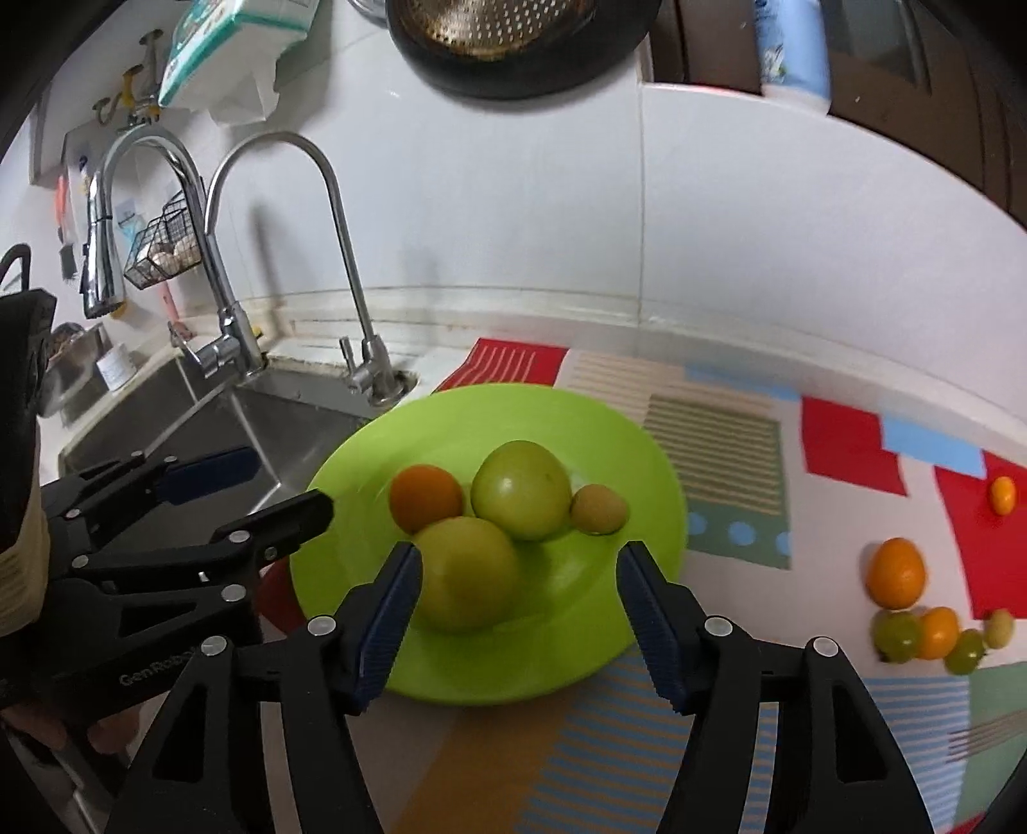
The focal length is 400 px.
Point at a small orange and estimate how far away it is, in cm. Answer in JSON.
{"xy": [425, 496], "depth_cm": 19.2}
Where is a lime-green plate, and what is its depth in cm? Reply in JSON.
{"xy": [569, 627], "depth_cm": 15.6}
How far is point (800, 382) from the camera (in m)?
0.27
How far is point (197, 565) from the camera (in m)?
0.08
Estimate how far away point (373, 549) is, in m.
0.20
